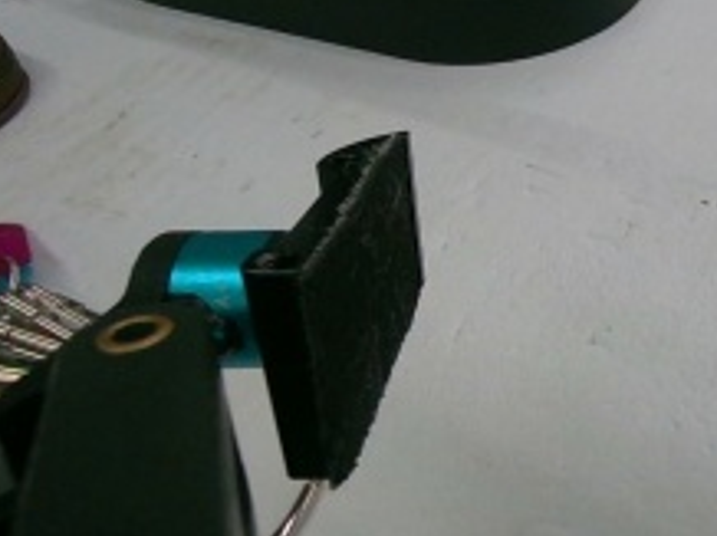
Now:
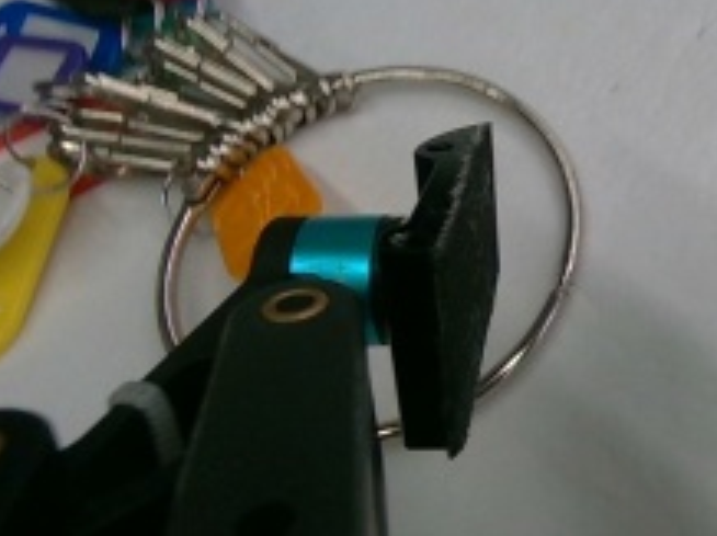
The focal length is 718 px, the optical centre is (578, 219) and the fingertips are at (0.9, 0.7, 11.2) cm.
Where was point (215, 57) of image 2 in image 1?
[25, 323]
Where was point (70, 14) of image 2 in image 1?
out of view
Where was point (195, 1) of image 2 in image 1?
[8, 278]
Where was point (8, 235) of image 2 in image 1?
out of view
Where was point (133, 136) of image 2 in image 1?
out of view
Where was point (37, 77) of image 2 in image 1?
out of view
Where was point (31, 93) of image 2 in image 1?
out of view
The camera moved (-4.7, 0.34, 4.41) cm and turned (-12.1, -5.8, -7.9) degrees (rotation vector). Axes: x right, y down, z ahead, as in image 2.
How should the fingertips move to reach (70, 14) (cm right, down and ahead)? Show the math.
In image 1: out of view, so can't triangulate
Depth ≈ 17.8 cm
Right of the camera = (x - centre x) · depth / focal length = (70 - 578) · 17.8 / 718 = -12.6 cm
Down from the camera = (y - centre y) · depth / focal length = (14 - 219) · 17.8 / 718 = -5.1 cm
From the fingertips = (right, down, depth) - fingertips = (-12.6, -5.1, 17.8) - (0.9, 0.7, 11.2) = (-13.5, -5.8, 6.6) cm
Between the fingers? no
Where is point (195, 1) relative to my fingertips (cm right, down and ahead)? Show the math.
In image 1: (8, 278)
Lens distortion: small
With the camera's turn undone = (8, 278) rotated by (12.1, 5.8, 7.9) degrees = (118, 57)
Parallax in x = 118 - 195 = -77 px
Pixels from centre = 118 - 578 = -460 px
Depth = (focal length · move right - pixels from centre · move ahead) / parallax = (718 · (-4.7) - (-460) · 4.41) / (-77) = (-3374.6 - (-2028.6)) / (-77) = -1346 / (-77) = 17.5 cm
Right of the camera = (x - centre x) · depth / focal length = (195 - 578) · 17.5 / 718 = -9.3 cm
Down from the camera = (y - centre y) · depth / focal length = (1 - 219) · 17.5 / 718 = -5.3 cm
From the fingertips = (right, down, depth) - fingertips = (-9.3, -5.3, 17.5) - (0.9, 0.7, 11.2) = (-10.2, -6.0, 6.3) cm
Between the fingers? no
